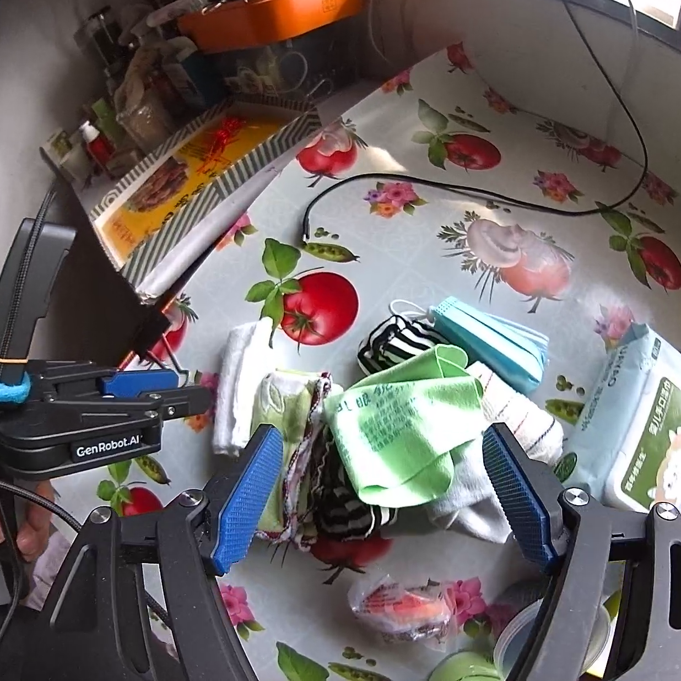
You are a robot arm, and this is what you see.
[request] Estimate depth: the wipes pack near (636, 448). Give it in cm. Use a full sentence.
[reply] From the lens, the wipes pack near (636, 448) is about 14.2 cm away.
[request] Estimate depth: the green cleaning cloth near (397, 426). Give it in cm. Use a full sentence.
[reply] From the lens, the green cleaning cloth near (397, 426) is about 16.0 cm away.
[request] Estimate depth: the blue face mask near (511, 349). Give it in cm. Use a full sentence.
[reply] From the lens, the blue face mask near (511, 349) is about 20.4 cm away.
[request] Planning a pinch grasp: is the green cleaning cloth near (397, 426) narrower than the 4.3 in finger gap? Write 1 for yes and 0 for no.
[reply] 1
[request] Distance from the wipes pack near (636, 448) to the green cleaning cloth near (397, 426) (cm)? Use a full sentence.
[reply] The green cleaning cloth near (397, 426) and the wipes pack near (636, 448) sit about 13.7 cm from each other.
